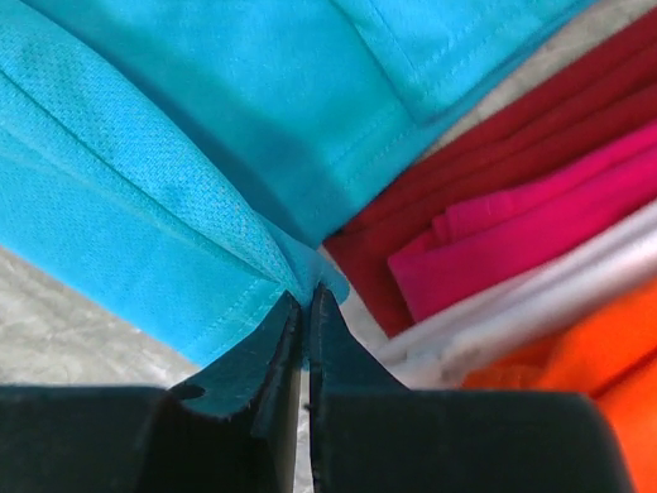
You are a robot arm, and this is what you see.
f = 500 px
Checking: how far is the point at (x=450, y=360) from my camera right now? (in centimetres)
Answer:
15 cm
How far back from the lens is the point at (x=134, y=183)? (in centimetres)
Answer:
14 cm
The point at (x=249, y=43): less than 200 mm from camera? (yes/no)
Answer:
yes
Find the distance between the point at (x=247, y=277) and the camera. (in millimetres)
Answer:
172 mm
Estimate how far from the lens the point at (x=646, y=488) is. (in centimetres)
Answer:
11 cm
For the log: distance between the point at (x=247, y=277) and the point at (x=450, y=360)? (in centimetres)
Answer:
7 cm
